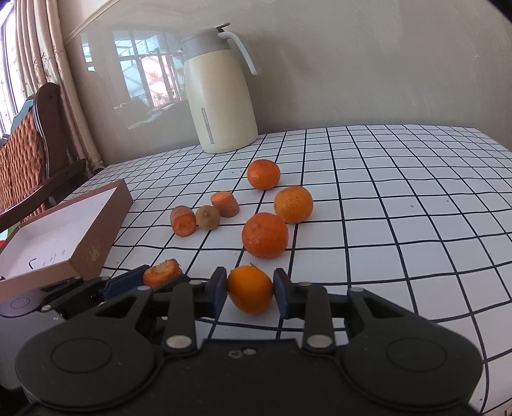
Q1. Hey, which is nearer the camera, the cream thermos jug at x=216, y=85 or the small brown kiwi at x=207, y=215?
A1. When the cream thermos jug at x=216, y=85 and the small brown kiwi at x=207, y=215 are compared by distance to the camera, the closer is the small brown kiwi.

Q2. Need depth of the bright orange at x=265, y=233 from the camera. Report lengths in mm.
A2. From the viewpoint of this photo, the bright orange at x=265, y=233 is 190 mm away.

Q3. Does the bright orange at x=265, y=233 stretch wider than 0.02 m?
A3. Yes

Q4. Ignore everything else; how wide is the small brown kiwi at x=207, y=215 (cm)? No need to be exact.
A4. The true width of the small brown kiwi at x=207, y=215 is 3 cm.

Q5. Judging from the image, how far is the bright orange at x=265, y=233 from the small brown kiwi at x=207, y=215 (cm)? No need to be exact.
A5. Between the bright orange at x=265, y=233 and the small brown kiwi at x=207, y=215, the distance is 9 cm.

